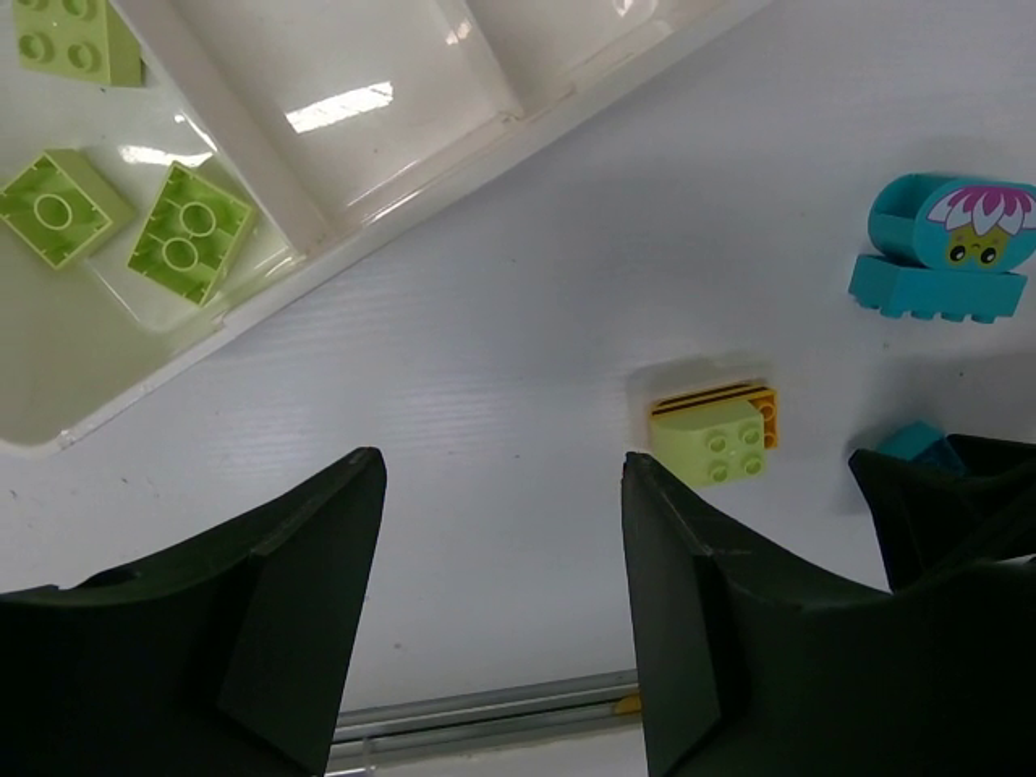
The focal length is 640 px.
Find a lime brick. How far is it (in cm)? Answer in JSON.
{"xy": [62, 209], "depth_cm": 23.8}
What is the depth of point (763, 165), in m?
0.281
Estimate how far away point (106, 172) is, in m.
0.249
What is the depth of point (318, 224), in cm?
25.5
